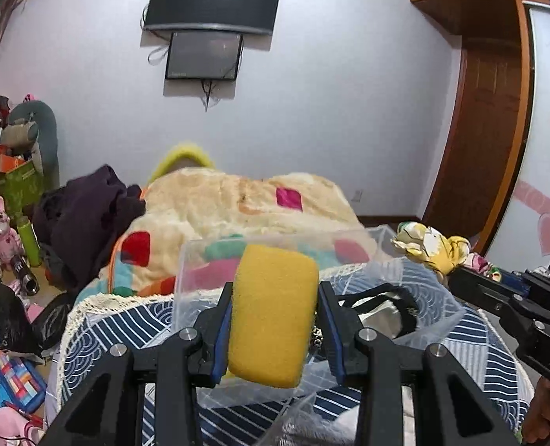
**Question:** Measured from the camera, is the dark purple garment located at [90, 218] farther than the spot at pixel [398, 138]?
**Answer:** no

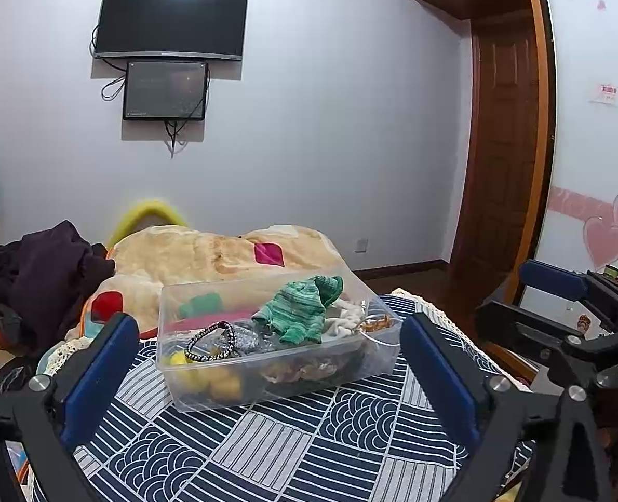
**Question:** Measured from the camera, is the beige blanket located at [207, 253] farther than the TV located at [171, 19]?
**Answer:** no

